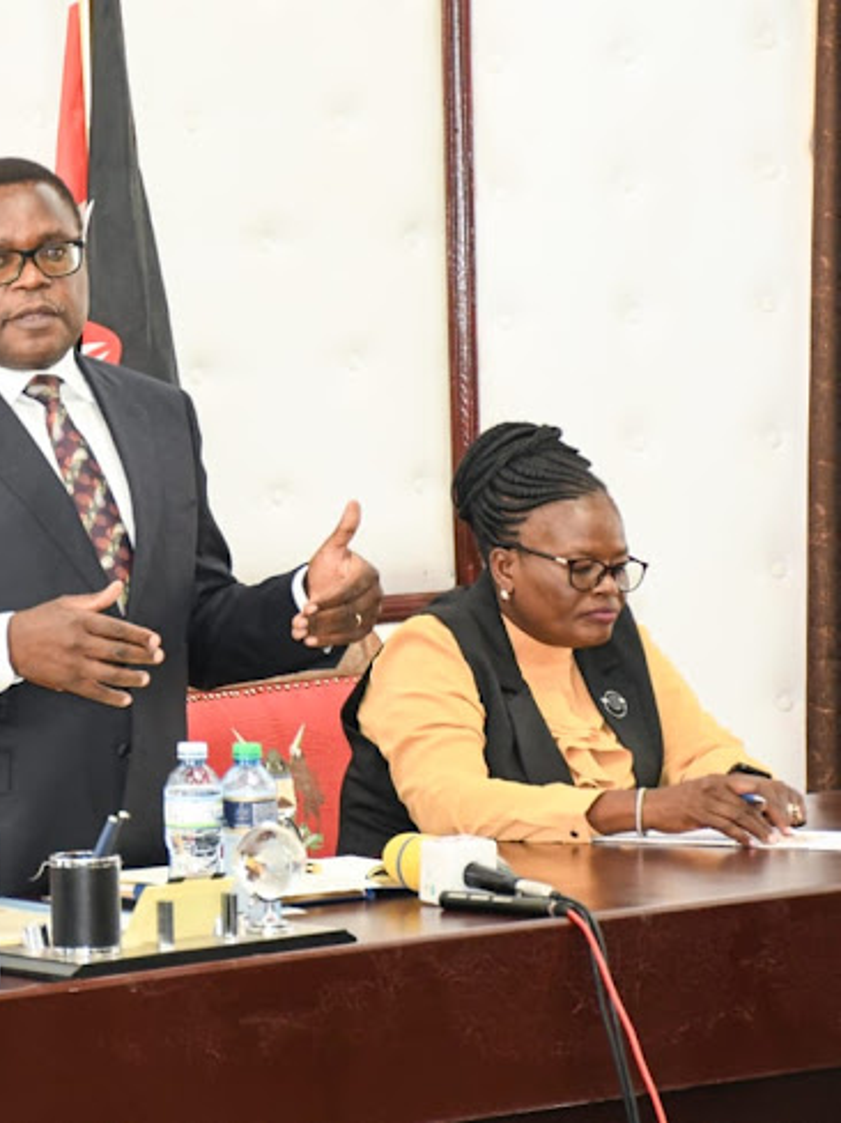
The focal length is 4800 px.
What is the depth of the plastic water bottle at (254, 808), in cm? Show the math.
Edges: (232, 748), (237, 868)
Physical size across the line of sight ~ 14.1 cm
Size in pixels = sqrt((237 - 232)**2 + (868 - 748)**2) = 120 px
Depth = focal length * physical size / size in pixels = 4800 * 14.1 / 120 = 564.0 cm
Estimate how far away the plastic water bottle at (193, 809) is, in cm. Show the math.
Edges: (191, 740), (195, 877)
Physical size across the line of sight ~ 15.7 cm
Size in pixels = sqrt((195 - 191)**2 + (877 - 740)**2) = 137 px
Depth = focal length * physical size / size in pixels = 4800 * 15.7 / 137 = 550.1 cm
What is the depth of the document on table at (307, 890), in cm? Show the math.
Edges: (122, 896), (392, 878)
Physical size across the line of sight ~ 32.9 cm
Size in pixels = sqrt((392 - 122)**2 + (896 - 878)**2) = 271 px
Depth = focal length * physical size / size in pixels = 4800 * 32.9 / 271 = 582.7 cm
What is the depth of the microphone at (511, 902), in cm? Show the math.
Edges: (439, 899), (565, 911)
Physical size across the line of sight ~ 14.3 cm
Size in pixels = sqrt((565 - 439)**2 + (911 - 899)**2) = 127 px
Depth = focal length * physical size / size in pixels = 4800 * 14.3 / 127 = 540.5 cm
